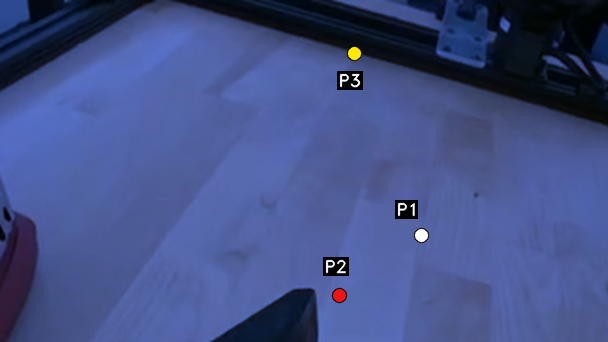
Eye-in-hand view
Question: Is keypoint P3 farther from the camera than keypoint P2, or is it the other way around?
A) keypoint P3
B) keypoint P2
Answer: A

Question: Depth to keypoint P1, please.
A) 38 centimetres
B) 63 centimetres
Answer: A

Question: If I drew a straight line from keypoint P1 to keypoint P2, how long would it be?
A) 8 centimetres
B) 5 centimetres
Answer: A

